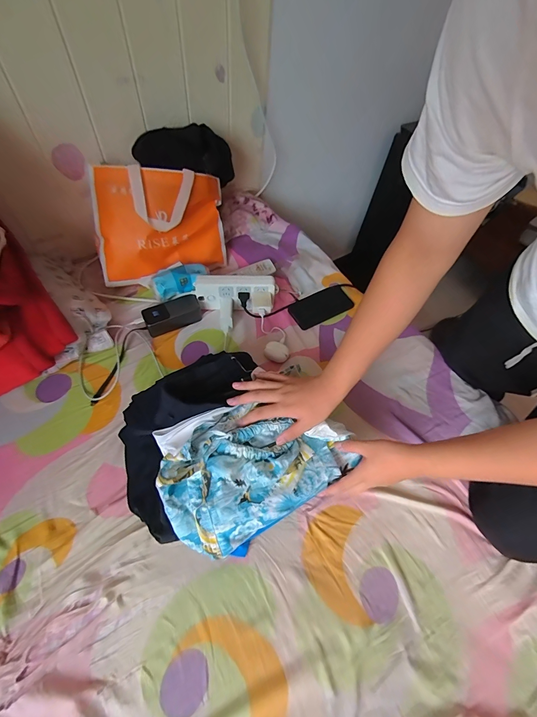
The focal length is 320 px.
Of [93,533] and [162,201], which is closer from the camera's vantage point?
[93,533]

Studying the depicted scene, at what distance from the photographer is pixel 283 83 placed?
2.795 ft

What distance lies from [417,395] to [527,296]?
0.275m

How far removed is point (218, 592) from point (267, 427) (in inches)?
10.76

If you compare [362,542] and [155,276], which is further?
[155,276]

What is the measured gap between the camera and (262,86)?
2.655ft

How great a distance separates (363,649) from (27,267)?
93.3 cm

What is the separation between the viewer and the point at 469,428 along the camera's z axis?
25.69 inches

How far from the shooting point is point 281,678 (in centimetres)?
44.8

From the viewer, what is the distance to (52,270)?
0.751 metres

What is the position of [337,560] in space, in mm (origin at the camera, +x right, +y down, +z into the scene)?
(117, 340, 532)

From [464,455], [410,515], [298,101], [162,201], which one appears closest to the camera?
[464,455]

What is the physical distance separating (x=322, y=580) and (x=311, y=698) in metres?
0.139

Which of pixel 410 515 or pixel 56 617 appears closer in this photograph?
pixel 56 617

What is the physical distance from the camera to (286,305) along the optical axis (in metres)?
0.805

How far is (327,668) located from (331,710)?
0.145 ft

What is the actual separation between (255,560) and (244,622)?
0.264 feet

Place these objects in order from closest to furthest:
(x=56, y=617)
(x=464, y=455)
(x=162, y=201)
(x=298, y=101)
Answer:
(x=464, y=455)
(x=56, y=617)
(x=162, y=201)
(x=298, y=101)

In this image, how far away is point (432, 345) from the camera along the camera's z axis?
74.8 cm

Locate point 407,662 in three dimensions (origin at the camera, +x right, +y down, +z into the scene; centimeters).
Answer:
(20.6, 45.1, 46.9)

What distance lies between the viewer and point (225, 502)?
1.531 feet

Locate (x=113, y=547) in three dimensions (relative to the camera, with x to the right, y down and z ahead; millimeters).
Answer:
(-255, 312, 522)

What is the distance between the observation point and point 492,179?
0.297 meters
